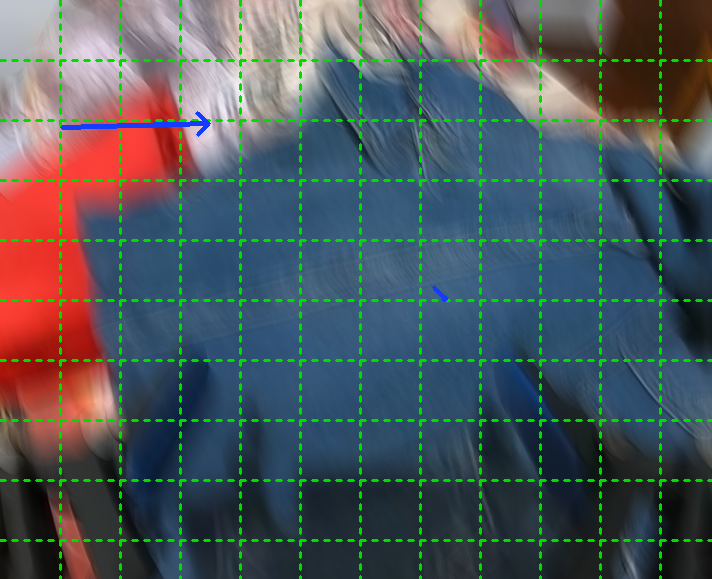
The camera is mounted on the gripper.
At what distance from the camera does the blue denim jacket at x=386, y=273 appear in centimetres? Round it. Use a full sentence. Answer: The blue denim jacket at x=386, y=273 lies at roughly 21 cm from the camera.
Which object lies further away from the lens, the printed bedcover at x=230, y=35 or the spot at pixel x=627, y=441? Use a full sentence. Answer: Given the printed bedcover at x=230, y=35 and the spot at pixel x=627, y=441, the farther one from the lens is the printed bedcover at x=230, y=35.
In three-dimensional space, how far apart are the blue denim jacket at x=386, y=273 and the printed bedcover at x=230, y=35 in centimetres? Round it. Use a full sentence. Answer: The straight-line distance between the blue denim jacket at x=386, y=273 and the printed bedcover at x=230, y=35 is 47 cm.
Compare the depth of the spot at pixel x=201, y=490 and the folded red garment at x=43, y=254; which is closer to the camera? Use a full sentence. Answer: Between the spot at pixel x=201, y=490 and the folded red garment at x=43, y=254, the one closer to the camera is the spot at pixel x=201, y=490.
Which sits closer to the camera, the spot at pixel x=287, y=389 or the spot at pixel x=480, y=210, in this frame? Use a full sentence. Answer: Looking at the spot at pixel x=287, y=389 and the spot at pixel x=480, y=210, the camera sits closer to the spot at pixel x=287, y=389.
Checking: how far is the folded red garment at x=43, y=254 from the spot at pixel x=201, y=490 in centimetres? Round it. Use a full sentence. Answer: The real-world distance between the folded red garment at x=43, y=254 and the spot at pixel x=201, y=490 is approximately 23 cm.
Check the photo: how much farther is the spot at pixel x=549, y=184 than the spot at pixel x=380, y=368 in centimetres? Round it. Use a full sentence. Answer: Along the depth axis, the spot at pixel x=549, y=184 lies beyond the spot at pixel x=380, y=368 by 9 cm.
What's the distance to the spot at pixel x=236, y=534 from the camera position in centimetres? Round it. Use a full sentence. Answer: The distance between the lens and the spot at pixel x=236, y=534 is 13 cm.
